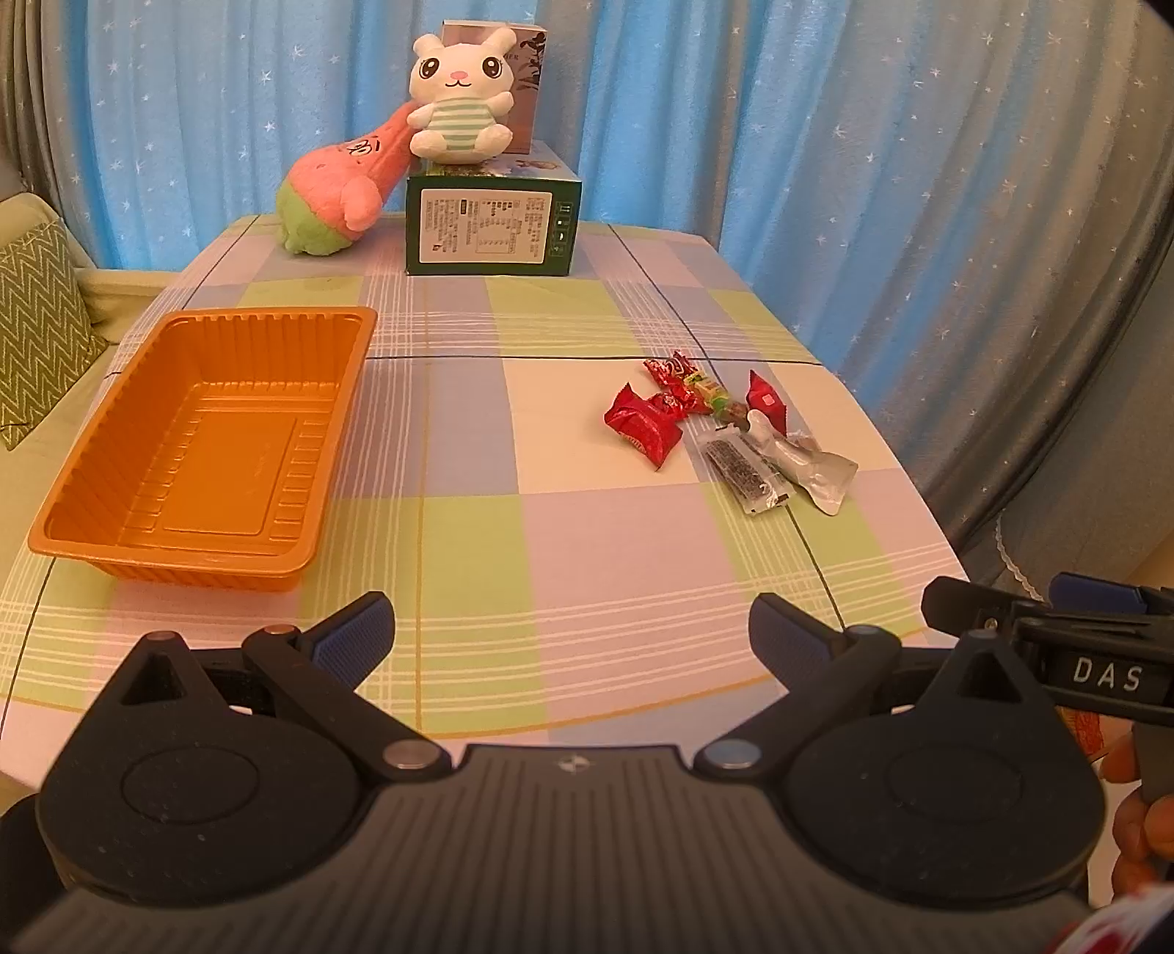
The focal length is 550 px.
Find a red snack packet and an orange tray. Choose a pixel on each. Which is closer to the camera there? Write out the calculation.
Red snack packet: pixel (633, 419), depth ≈ 44.2 cm
Orange tray: pixel (197, 475), depth ≈ 35.7 cm
Comparison: 35.7 < 44.2
Answer: orange tray
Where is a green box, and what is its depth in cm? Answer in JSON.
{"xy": [462, 230], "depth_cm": 59.2}
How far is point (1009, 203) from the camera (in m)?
0.742
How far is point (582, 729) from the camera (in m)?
0.283
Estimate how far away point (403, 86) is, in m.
0.773
